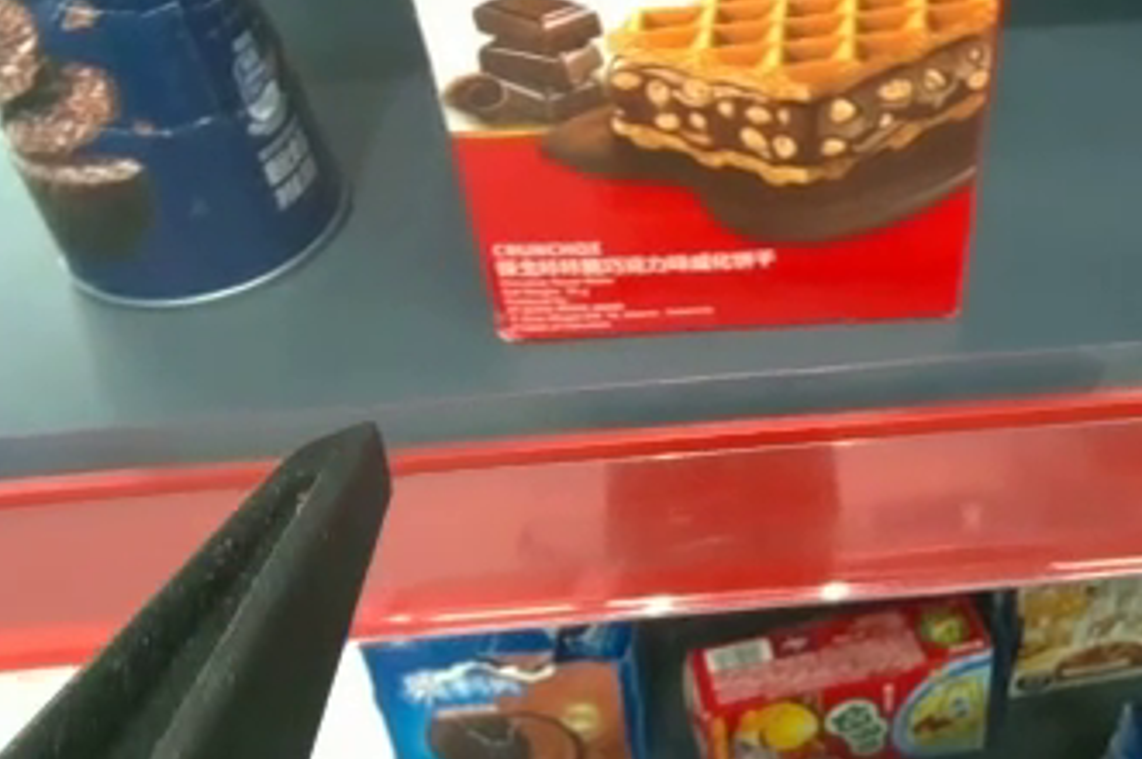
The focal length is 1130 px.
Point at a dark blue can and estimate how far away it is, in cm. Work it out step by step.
Pixel: (146, 94)
Edges: (7, 139), (267, 19)
Apparent size = √((267 - 7)² + (139 - 19)²) = 286 px
Real size ≈ 5.6 cm
Distance = focal length · real size / apparent size = 1130 · 5.6 / 286 = 22.1 cm
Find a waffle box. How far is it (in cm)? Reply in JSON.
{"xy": [726, 94], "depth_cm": 19.3}
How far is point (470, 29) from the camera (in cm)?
18.3
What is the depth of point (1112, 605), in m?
0.568
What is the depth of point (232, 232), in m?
0.241
